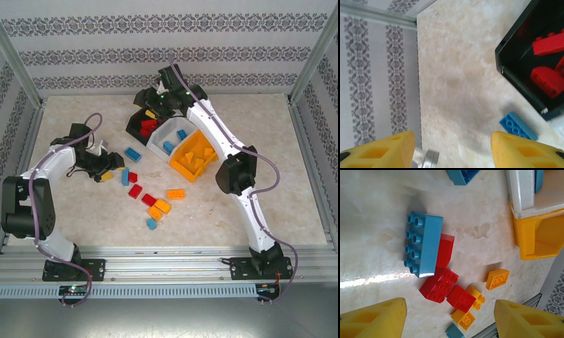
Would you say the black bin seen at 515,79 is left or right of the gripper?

Right.

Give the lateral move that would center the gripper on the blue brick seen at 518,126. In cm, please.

Right 12.3 cm.

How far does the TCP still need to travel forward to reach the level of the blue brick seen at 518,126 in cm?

12.5 cm.

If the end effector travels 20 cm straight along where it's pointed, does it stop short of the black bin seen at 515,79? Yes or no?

No.

